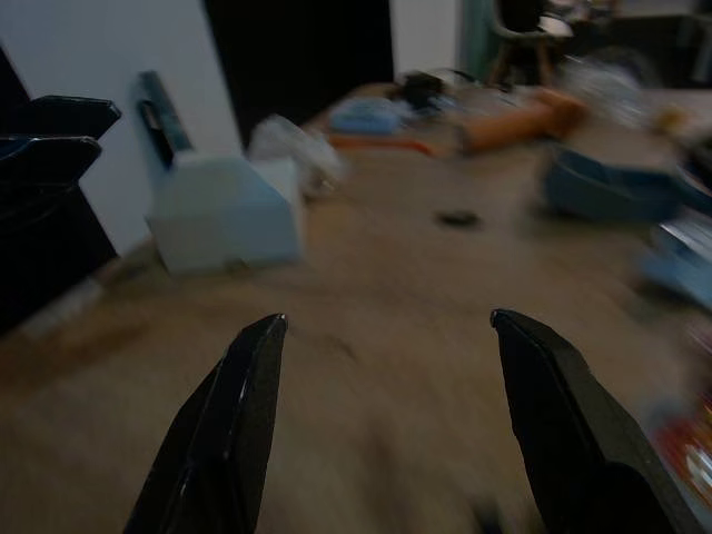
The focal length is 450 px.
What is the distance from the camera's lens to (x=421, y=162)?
0.501 meters

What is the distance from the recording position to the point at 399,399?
0.759 feet

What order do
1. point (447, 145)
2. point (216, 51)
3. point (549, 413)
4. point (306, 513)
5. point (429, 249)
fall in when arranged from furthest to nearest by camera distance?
point (216, 51), point (447, 145), point (429, 249), point (306, 513), point (549, 413)

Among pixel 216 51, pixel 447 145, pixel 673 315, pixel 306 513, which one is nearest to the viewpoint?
pixel 306 513

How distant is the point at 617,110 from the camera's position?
52.7cm

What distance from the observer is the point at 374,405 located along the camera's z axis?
0.230 metres

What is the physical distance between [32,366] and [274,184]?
201 mm

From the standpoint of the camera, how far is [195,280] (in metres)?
0.355

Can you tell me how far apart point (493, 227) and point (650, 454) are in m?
0.315

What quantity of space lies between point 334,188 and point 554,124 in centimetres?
26.5

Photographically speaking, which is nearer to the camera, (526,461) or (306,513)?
(526,461)

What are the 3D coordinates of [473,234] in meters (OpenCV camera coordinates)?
(0.094, -0.021, 0.362)

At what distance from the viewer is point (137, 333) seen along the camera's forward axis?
0.308 metres

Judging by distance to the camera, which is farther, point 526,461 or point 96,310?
point 96,310

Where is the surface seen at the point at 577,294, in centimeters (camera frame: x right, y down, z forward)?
(14.1, 2.2, 28.4)

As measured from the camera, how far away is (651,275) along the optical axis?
280mm

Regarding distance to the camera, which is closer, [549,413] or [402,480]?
[549,413]

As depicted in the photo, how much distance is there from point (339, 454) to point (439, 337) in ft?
0.310

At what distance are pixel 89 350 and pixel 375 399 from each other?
19.5 cm

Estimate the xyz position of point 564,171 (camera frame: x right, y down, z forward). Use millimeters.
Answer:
(164, -69, 353)

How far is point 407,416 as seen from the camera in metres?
0.222

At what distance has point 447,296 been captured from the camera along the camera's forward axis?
30.1cm

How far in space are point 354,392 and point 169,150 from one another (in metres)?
0.690
